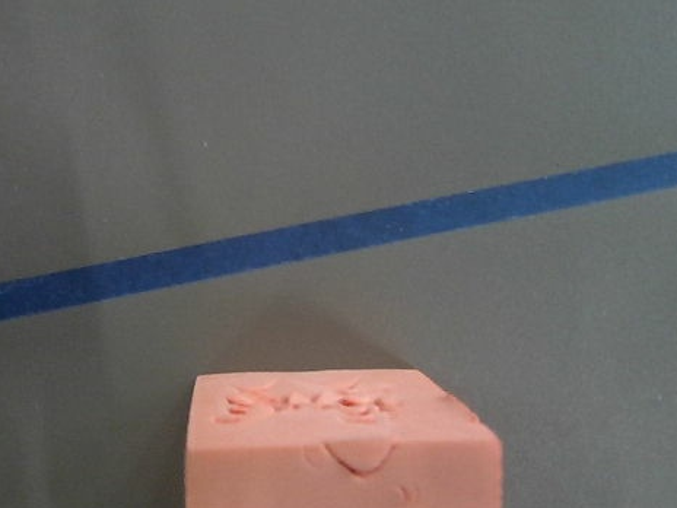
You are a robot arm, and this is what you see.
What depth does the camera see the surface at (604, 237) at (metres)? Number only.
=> 0.202
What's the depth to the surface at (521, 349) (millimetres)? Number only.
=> 199
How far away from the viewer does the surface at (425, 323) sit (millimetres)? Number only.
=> 193
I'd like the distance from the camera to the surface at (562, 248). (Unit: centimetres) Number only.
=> 20.0
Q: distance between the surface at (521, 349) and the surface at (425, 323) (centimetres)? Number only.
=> 3.0
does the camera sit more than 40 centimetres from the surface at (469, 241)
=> No
